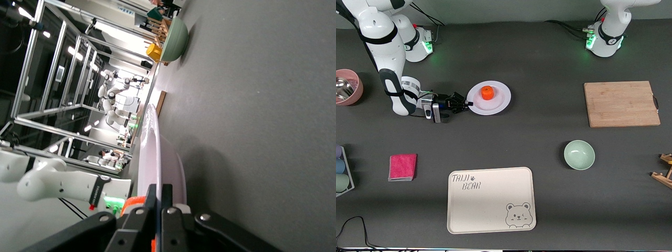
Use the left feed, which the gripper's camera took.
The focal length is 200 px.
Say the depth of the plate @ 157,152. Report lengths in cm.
About 16.7 cm from the camera.
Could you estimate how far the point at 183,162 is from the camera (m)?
It's roughly 0.285 m from the lens.
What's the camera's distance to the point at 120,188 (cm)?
Somewhere near 83.0 cm.
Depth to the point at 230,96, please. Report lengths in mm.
206 mm from the camera.
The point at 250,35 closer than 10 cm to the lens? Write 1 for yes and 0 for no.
0
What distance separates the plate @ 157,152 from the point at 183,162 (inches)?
About 4.9 in apart.
